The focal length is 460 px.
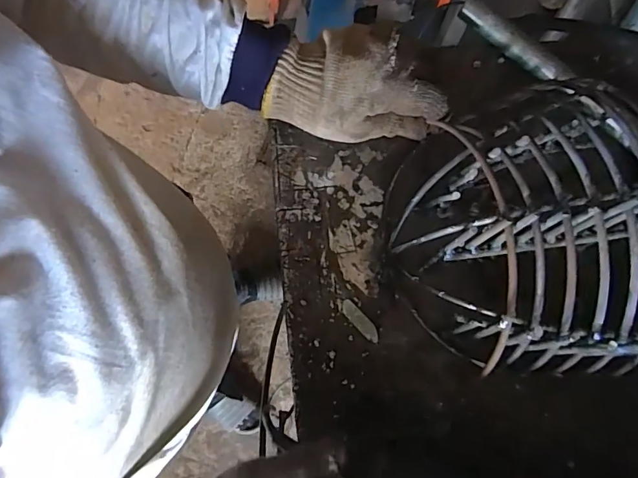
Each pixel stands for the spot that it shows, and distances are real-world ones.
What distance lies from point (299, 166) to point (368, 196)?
0.211 ft

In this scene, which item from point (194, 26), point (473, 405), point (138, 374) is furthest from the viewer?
point (473, 405)

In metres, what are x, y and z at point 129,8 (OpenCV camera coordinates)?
(-0.126, -0.154, 0.310)

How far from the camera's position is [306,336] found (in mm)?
368

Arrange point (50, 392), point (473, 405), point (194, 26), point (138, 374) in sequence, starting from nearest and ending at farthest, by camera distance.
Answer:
1. point (50, 392)
2. point (138, 374)
3. point (194, 26)
4. point (473, 405)

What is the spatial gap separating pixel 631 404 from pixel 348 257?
0.257m

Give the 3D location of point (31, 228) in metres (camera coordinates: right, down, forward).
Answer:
(-0.134, -0.005, 0.217)

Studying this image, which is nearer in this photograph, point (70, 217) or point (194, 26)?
point (70, 217)

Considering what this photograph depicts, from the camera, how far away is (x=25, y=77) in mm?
225

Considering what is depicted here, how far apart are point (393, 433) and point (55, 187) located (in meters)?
0.285

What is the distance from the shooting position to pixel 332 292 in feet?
1.243

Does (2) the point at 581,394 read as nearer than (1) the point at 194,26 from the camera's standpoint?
No

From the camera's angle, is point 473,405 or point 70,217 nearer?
point 70,217

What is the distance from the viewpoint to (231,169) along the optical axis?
4.440ft

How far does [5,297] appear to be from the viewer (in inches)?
8.01

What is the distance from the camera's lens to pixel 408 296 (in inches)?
15.05

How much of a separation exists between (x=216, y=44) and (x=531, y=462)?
39.1 centimetres

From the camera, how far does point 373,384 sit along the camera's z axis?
0.367 m

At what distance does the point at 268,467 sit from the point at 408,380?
143 mm

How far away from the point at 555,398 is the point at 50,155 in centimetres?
39.4

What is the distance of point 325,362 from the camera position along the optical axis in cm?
36.4

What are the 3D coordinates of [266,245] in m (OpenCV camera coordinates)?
(-0.145, 0.019, 1.286)

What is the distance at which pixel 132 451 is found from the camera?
0.278 metres
